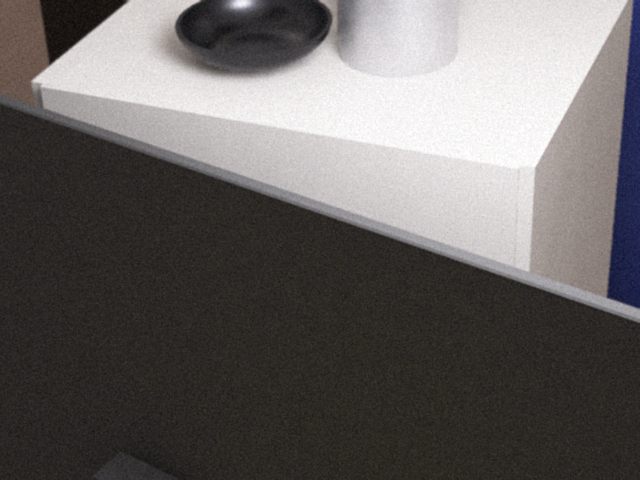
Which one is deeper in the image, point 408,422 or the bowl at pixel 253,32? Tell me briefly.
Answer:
The bowl at pixel 253,32 is the more distant one.
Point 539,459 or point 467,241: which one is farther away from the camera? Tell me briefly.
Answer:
Point 467,241 sits farther back.
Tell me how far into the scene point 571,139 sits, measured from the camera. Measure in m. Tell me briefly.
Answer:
Depth: 0.905 m.
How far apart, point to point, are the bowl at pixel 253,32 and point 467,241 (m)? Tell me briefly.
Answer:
Approximately 0.222 m.
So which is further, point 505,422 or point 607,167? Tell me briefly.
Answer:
Point 607,167 is further.
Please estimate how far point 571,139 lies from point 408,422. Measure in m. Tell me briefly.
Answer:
Just about 0.288 m.
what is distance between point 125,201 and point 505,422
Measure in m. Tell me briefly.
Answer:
Straight line: 0.223 m.
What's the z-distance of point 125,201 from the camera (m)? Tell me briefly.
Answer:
0.732 m from the camera.
